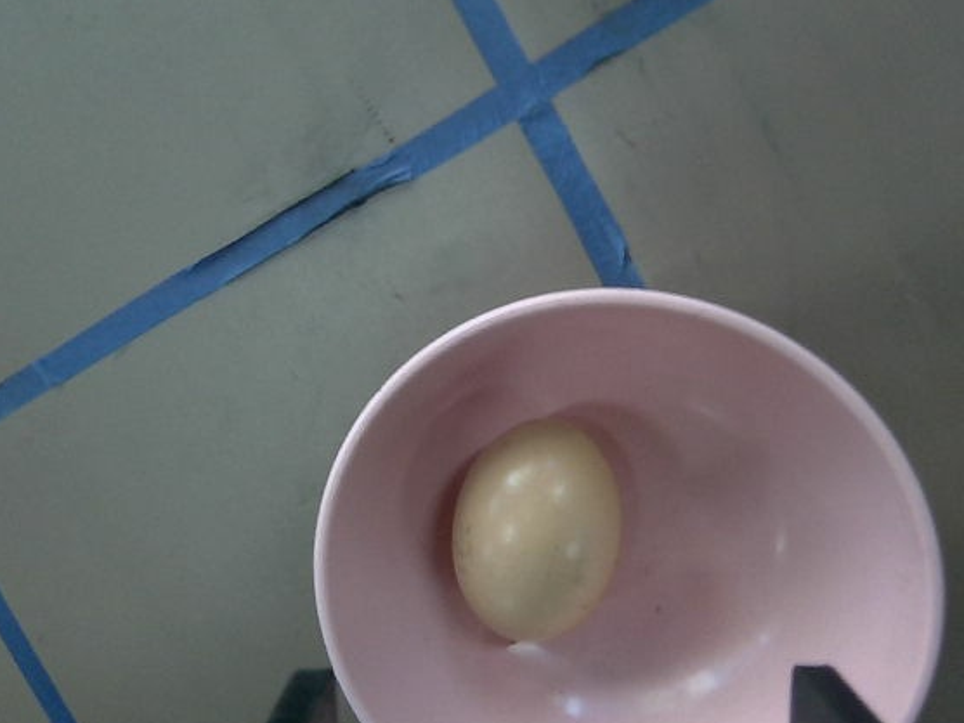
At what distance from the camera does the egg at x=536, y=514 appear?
The camera is 196 millimeters from the egg at x=536, y=514.
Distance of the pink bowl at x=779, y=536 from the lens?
203 millimeters.
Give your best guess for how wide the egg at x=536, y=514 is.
I'd put it at 43 millimeters.
